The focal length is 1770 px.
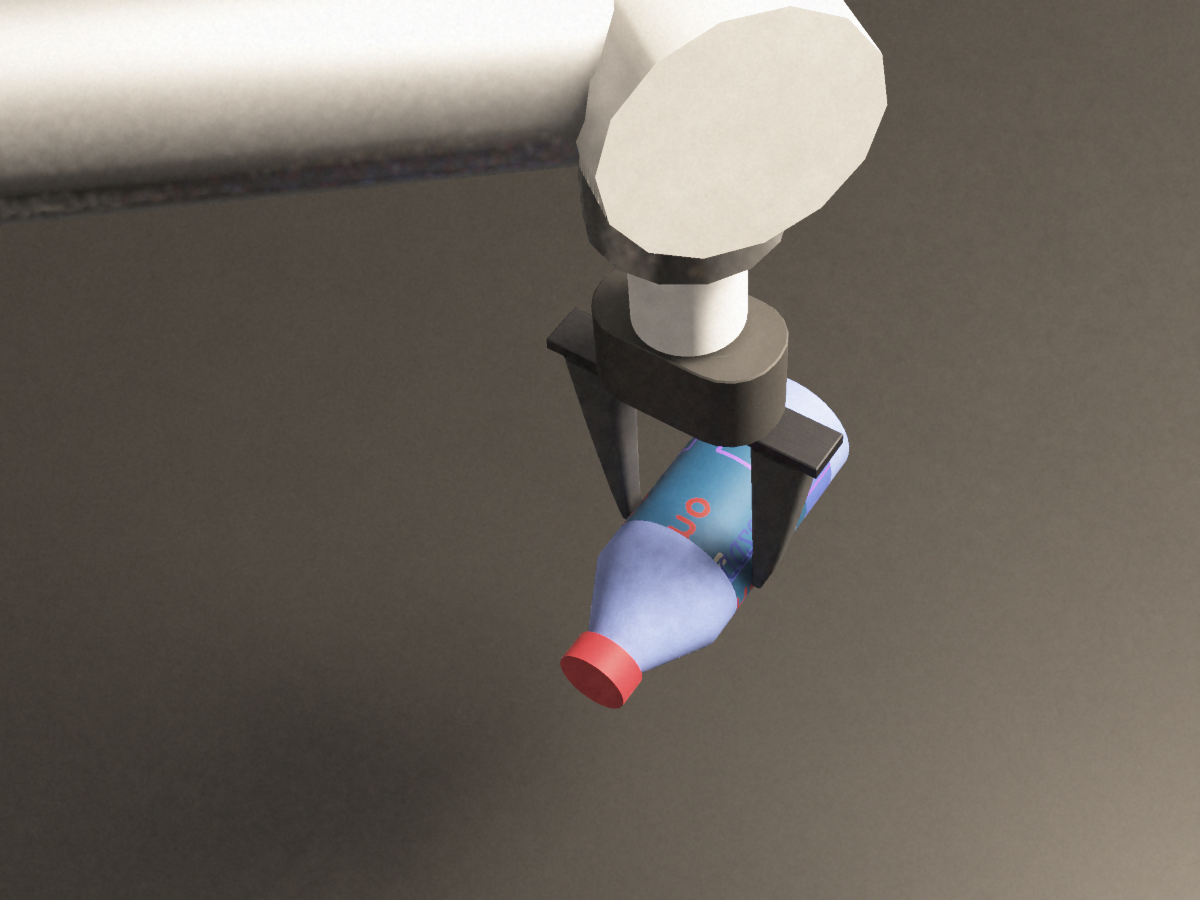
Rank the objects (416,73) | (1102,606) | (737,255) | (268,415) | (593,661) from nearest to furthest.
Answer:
(416,73) → (737,255) → (593,661) → (1102,606) → (268,415)

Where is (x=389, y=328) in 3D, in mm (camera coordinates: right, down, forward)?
(-131, -76, 1105)

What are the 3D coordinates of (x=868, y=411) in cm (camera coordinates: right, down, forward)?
(16.2, -2.3, 106.8)

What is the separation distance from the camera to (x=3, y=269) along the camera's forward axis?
3.713ft

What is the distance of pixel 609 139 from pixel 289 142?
8.4cm

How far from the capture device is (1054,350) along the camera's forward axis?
110.1 centimetres

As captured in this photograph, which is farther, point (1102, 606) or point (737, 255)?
point (1102, 606)

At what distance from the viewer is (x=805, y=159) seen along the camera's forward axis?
50.3 centimetres

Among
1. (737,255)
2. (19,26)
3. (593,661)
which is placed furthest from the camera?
(593,661)

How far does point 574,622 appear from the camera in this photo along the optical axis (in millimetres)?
970

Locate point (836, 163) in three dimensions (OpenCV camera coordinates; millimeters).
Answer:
(68, -82, 509)

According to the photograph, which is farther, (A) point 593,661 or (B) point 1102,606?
(B) point 1102,606

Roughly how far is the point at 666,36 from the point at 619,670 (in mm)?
293

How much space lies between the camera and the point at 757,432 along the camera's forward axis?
0.62 m

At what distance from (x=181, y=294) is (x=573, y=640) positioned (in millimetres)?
358

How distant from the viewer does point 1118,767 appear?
0.92 meters

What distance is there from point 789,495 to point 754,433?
3.3cm

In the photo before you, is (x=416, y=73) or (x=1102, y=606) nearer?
(x=416, y=73)

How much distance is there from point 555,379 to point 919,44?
0.42 m

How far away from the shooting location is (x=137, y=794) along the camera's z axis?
90.0cm

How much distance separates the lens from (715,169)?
49.3 centimetres

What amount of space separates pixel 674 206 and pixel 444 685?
0.50m

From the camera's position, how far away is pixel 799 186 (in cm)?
51.1
